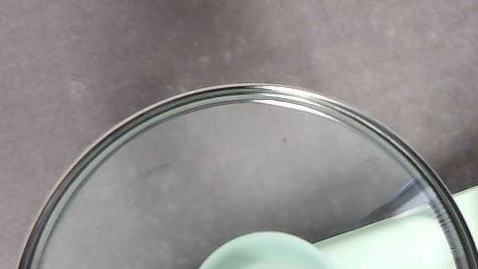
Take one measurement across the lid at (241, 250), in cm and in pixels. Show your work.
Real size ≈ 14.3 cm
Edges: (18, 266), (468, 234)
Apparent size = √((468 − 18)² + (266 − 234)²) = 451 px
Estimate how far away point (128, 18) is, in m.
0.360
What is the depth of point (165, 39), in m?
0.361
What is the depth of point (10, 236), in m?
0.333
